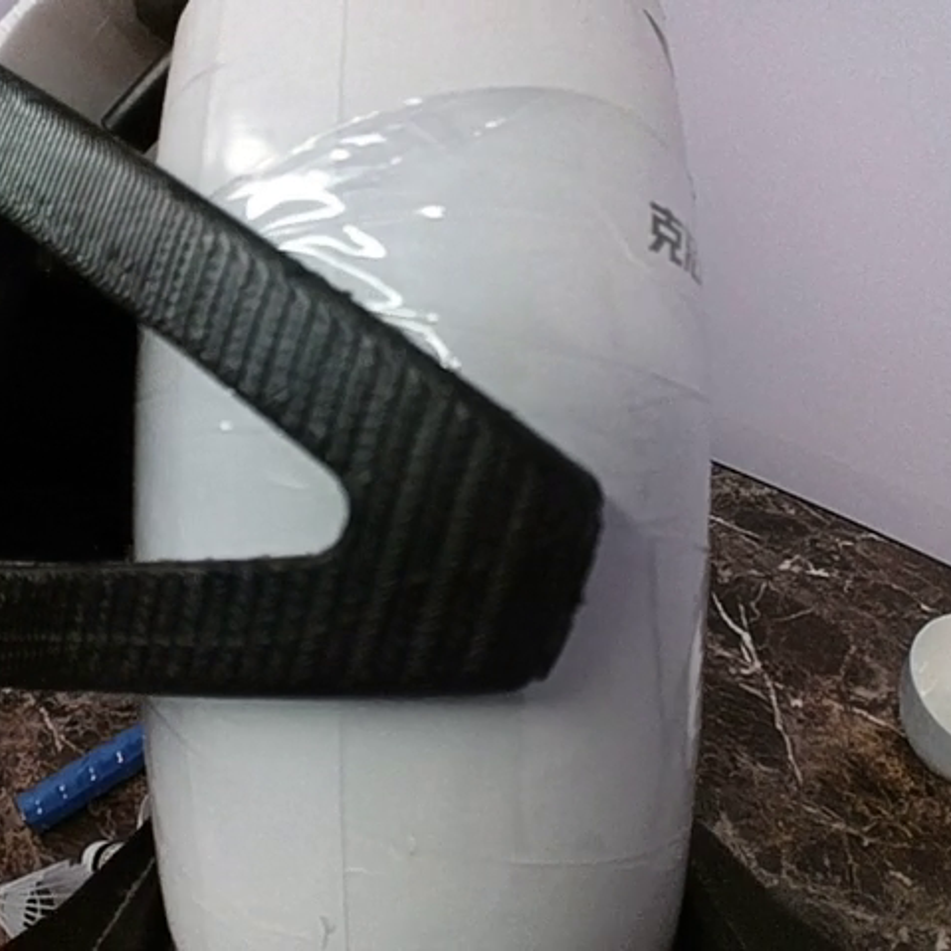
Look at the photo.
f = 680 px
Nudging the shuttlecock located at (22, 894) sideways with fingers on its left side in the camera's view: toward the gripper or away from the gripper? Toward the gripper.
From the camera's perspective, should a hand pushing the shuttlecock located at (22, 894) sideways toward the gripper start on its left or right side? Left.
